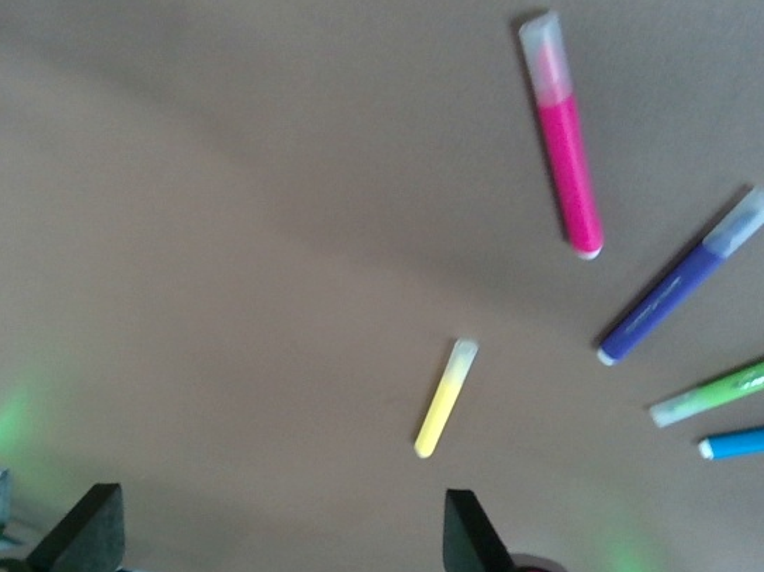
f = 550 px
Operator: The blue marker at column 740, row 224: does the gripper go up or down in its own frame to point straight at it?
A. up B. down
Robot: A
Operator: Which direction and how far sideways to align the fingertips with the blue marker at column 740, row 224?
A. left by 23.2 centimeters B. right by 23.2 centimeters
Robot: B
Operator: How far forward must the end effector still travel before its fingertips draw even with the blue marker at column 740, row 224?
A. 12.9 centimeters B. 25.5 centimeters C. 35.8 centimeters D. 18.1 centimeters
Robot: A
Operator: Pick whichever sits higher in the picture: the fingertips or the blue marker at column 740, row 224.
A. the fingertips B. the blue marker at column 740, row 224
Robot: B
